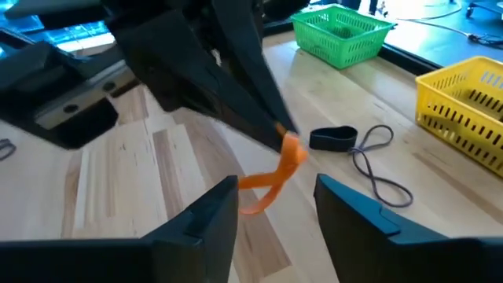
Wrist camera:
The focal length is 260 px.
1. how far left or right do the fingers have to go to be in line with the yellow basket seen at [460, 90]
25.3 cm right or so.
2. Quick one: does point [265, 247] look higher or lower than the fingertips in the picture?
In the picture, point [265, 247] appears lower than the fingertips.
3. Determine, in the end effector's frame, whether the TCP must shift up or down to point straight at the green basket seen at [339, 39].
Move the gripper up.
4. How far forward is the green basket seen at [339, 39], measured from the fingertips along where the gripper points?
About 33.0 cm along the axis.
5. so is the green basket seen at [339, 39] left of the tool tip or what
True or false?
False
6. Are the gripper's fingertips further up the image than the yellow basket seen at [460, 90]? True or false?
False.
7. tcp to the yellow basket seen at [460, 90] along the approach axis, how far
I'd say 23.6 cm.
